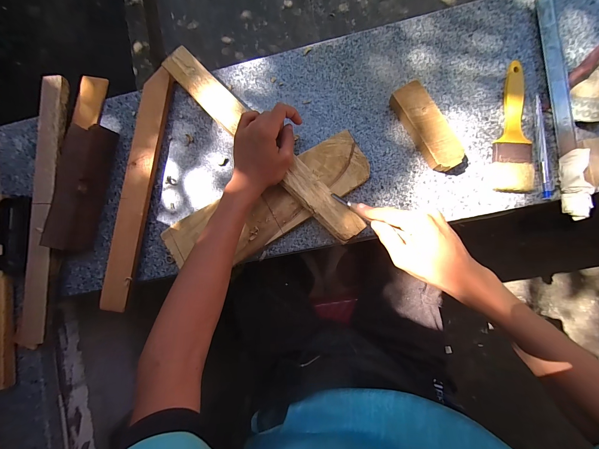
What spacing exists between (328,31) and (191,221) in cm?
133.6

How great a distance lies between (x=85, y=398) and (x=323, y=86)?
64.7 cm

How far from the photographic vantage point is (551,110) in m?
0.35

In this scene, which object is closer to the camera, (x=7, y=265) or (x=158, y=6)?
(x=7, y=265)

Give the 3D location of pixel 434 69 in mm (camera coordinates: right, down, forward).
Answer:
(193, -221, 382)

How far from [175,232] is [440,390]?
1.441 feet

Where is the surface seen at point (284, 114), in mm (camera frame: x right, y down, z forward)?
(-18, -136, 331)

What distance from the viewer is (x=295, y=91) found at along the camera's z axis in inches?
15.83

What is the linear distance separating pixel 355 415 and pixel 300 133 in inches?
14.62

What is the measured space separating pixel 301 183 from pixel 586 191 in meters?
0.35

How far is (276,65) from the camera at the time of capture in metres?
0.41

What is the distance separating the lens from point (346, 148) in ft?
1.22

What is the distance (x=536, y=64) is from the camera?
0.37m

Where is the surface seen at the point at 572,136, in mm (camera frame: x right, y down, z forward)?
(351, -114, 344)

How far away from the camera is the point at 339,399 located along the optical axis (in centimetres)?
32.6

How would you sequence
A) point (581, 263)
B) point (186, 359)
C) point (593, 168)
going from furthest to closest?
point (581, 263) → point (593, 168) → point (186, 359)

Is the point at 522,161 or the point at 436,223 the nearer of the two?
the point at 436,223

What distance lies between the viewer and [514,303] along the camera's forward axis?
9.74 inches

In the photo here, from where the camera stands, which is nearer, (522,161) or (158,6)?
(522,161)

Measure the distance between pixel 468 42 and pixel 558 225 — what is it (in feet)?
2.82

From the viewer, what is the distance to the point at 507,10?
1.242 ft

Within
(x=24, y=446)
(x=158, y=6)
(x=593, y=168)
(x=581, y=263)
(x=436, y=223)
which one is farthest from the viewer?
(x=158, y=6)

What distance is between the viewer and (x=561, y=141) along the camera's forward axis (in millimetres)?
347
